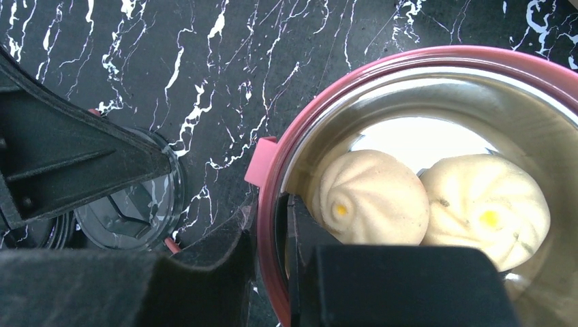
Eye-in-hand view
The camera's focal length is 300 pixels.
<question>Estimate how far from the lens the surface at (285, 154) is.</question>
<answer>12.3 cm.</answer>
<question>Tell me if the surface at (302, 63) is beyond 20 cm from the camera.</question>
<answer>yep</answer>
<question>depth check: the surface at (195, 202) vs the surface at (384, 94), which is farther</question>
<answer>The surface at (195, 202), by depth.</answer>
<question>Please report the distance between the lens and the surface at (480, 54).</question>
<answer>That's 10.5 cm.</answer>
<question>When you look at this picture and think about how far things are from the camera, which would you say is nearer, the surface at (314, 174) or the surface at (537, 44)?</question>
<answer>the surface at (314, 174)</answer>
